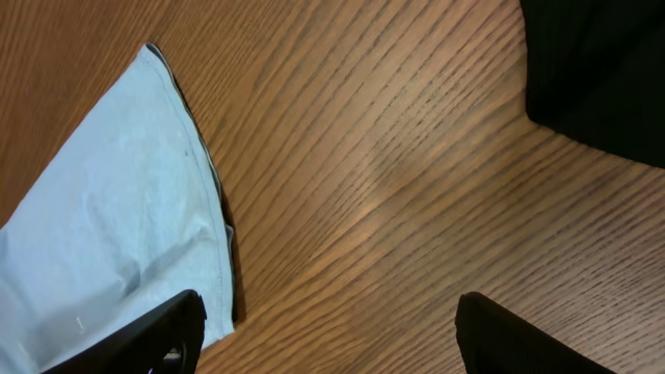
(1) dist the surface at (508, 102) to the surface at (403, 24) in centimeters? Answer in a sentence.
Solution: The actual distance between the surface at (508, 102) and the surface at (403, 24) is close to 7.3 centimetres.
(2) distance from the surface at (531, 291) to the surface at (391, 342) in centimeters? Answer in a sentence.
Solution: Taking depth into account, the surface at (531, 291) and the surface at (391, 342) are 9.5 centimetres apart.
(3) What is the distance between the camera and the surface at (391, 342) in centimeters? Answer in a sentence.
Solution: The depth of the surface at (391, 342) is 23.0 centimetres.
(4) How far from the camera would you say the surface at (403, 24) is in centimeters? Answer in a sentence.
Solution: Looking through the camera, the surface at (403, 24) is about 19.3 centimetres away.
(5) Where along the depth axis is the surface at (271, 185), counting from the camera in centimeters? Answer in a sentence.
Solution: The image puts the surface at (271, 185) at a depth of 24.2 centimetres.
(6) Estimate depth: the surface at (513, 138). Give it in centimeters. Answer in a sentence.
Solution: Along the camera's viewing axis, the surface at (513, 138) is 18.3 centimetres out.
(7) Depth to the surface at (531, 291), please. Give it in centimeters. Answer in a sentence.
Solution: Seen from the camera, the surface at (531, 291) lies at a depth of 19.3 centimetres.
